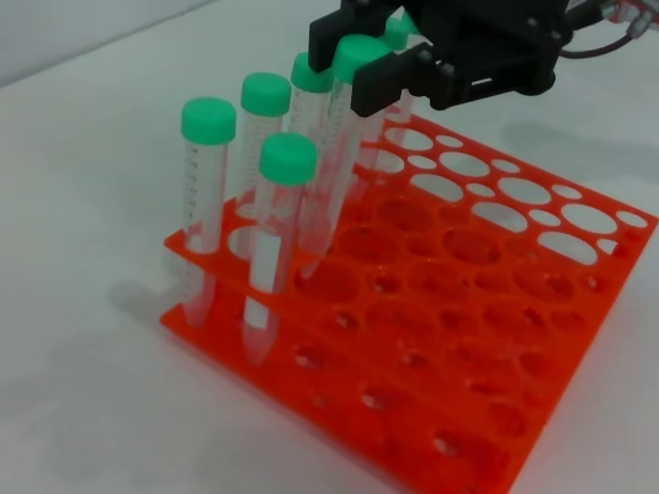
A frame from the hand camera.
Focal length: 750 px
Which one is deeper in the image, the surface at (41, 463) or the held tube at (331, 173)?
held tube at (331, 173)
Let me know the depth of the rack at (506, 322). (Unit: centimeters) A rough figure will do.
32
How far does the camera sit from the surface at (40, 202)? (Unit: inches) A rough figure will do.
15
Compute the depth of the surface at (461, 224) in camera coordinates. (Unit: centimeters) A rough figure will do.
37
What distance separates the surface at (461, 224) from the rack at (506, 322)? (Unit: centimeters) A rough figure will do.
6
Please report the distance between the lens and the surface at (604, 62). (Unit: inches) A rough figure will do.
28
